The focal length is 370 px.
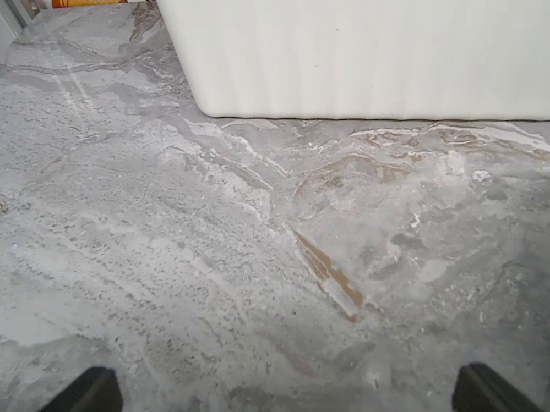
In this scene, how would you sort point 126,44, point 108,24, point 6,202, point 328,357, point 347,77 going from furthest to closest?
1. point 108,24
2. point 126,44
3. point 6,202
4. point 347,77
5. point 328,357

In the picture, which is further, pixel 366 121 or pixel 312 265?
pixel 366 121

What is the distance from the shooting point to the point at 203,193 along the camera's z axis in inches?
8.49

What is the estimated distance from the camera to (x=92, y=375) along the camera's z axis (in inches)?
3.63

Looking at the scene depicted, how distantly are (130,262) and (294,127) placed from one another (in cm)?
12.4

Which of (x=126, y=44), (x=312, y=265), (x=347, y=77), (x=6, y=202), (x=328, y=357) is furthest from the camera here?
(x=126, y=44)

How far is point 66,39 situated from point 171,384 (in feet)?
1.072

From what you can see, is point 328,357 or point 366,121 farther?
point 366,121

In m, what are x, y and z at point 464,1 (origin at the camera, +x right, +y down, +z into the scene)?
(0.086, -0.087, 0.158)

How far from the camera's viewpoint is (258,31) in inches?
7.51

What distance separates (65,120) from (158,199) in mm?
117

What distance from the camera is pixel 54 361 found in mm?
170

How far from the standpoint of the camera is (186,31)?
198 millimetres

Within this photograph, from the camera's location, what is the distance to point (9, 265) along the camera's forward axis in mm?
203

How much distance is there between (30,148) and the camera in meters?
0.259

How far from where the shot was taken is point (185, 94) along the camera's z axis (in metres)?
0.275

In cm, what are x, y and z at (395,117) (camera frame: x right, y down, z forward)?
(7.4, -5.2, 22.2)

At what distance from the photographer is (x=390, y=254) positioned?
0.585ft

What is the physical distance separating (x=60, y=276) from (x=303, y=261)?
0.124m

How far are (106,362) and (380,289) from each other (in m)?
0.123

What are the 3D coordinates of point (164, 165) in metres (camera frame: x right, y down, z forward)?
(-0.069, -0.025, 0.233)

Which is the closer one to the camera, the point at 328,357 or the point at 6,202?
the point at 328,357
